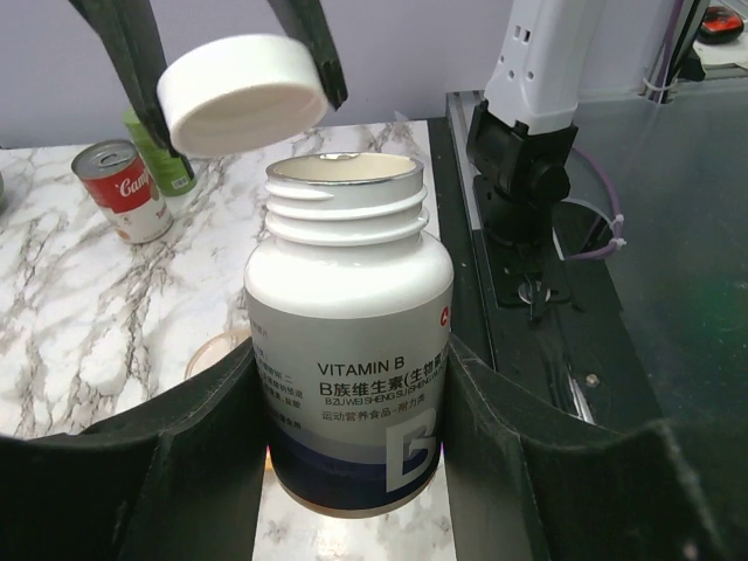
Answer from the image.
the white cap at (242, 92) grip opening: 3 cm
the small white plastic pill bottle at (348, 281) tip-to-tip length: 9 cm
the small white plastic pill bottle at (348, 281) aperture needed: 4 cm
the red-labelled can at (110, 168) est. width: 6 cm
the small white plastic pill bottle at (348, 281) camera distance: 9 cm
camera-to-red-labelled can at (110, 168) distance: 48 cm
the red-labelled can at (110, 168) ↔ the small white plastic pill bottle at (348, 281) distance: 49 cm
